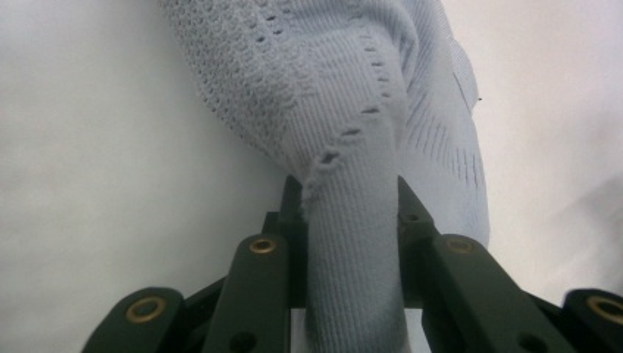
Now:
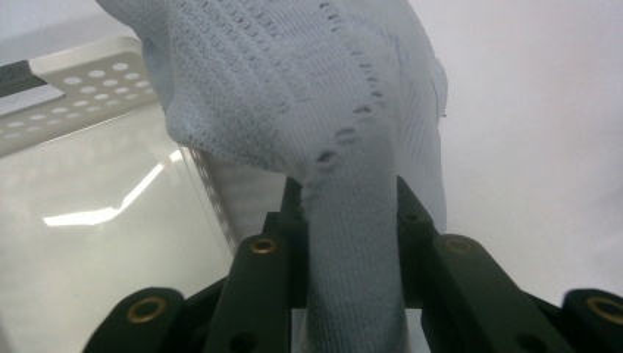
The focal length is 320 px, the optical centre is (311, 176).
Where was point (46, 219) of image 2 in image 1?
out of view
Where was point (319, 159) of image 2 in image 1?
moved
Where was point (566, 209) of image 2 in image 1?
[528, 229]
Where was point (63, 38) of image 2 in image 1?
out of view
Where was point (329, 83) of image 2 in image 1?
moved
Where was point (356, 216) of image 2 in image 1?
moved
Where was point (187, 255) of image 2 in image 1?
out of view
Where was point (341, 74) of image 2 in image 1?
moved
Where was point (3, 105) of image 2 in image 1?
out of view
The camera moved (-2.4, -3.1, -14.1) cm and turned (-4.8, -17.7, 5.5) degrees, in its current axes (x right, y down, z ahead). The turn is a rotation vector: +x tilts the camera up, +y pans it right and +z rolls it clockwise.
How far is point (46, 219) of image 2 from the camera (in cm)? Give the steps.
In image 1: out of view, so can't triangulate
Depth by eye ≈ 25.8 cm
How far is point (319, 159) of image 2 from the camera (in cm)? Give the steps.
In image 1: it moved, so can't triangulate
Depth by eye ≈ 7.8 cm
